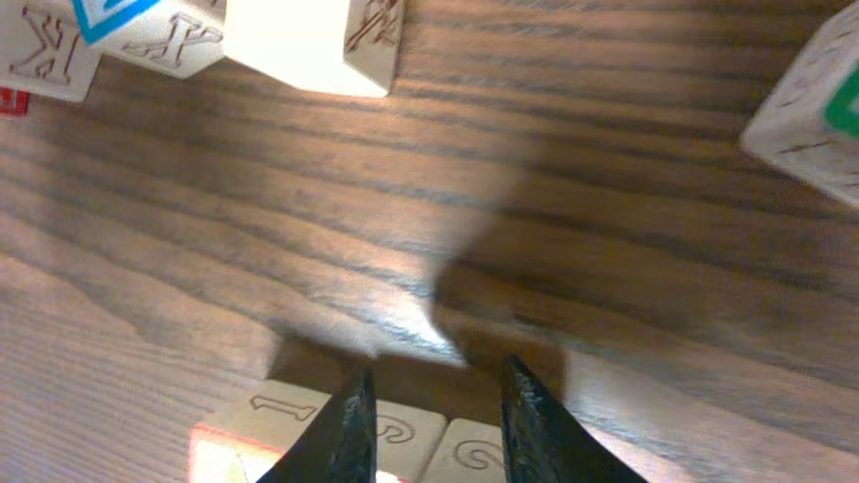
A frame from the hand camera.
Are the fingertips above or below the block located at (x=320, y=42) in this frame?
below
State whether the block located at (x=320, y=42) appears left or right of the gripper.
left
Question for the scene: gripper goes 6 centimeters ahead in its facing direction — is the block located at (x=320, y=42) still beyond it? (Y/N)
N
